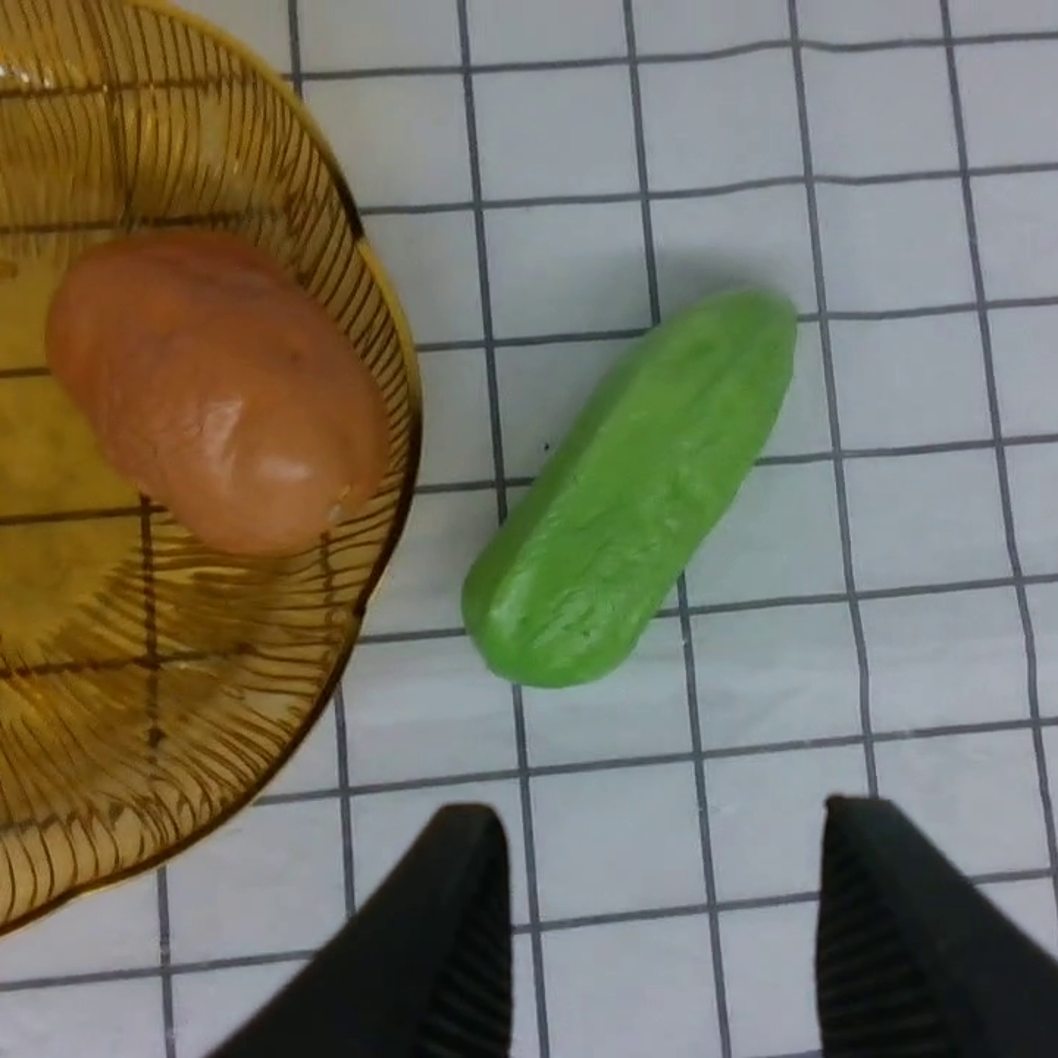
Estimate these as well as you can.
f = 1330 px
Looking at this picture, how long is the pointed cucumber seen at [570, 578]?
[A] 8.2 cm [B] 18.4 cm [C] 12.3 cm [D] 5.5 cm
C
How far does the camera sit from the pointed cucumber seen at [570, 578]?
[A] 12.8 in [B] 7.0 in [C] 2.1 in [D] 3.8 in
A
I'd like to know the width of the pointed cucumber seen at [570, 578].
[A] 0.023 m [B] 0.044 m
B
